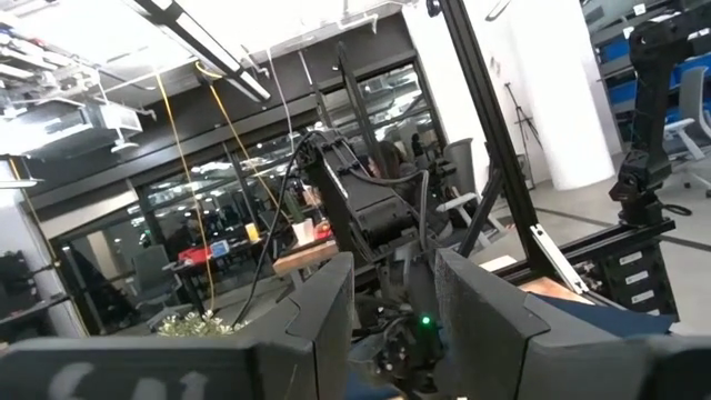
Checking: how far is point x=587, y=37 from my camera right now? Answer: about 425.0 cm
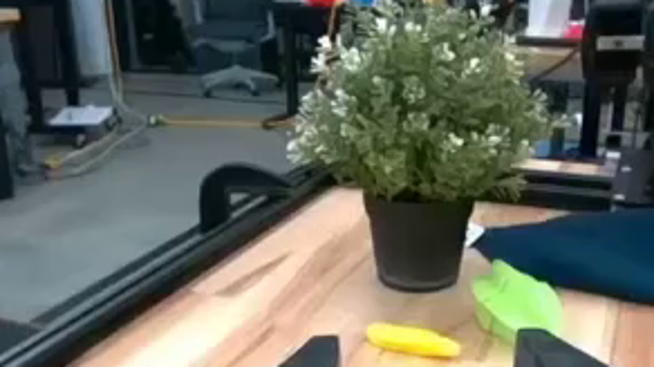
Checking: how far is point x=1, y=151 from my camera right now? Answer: about 347.4 cm
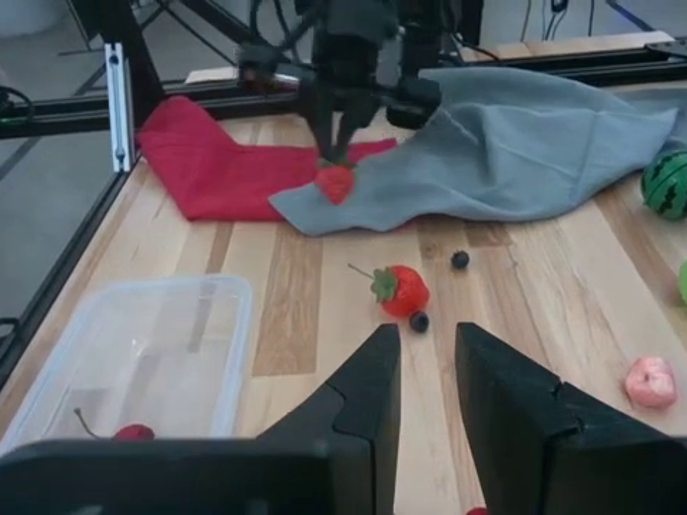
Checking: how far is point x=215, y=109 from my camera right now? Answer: about 63.4 cm
